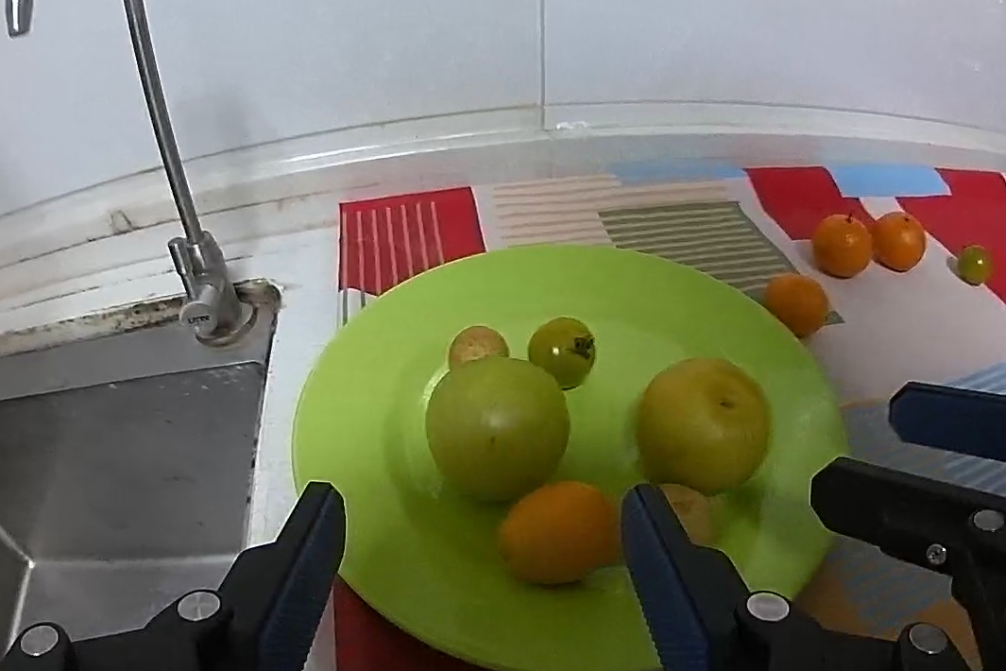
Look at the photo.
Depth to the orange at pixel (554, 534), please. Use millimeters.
166 mm

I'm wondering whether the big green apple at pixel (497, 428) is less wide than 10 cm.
yes

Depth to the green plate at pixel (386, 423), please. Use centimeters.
22.9 cm

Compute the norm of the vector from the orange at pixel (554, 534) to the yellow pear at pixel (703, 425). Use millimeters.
59 mm

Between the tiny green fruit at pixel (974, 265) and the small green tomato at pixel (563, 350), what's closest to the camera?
the small green tomato

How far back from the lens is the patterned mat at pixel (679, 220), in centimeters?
35.7 cm

